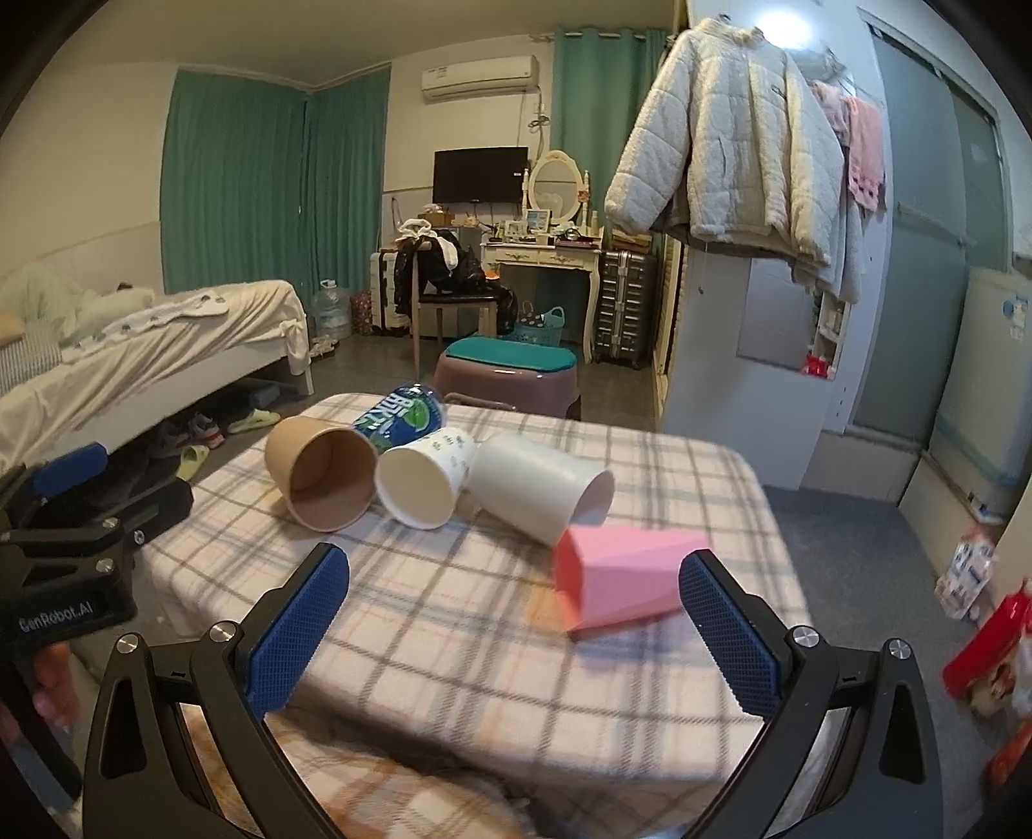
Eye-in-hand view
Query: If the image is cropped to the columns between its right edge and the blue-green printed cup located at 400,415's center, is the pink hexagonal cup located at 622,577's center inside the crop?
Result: yes
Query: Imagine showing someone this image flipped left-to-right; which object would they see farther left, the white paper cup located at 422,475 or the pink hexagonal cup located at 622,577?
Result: the pink hexagonal cup
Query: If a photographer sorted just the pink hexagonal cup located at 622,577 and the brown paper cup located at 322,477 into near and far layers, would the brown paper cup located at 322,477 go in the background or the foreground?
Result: the background
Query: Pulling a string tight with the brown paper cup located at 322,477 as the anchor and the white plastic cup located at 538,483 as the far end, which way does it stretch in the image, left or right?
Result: right
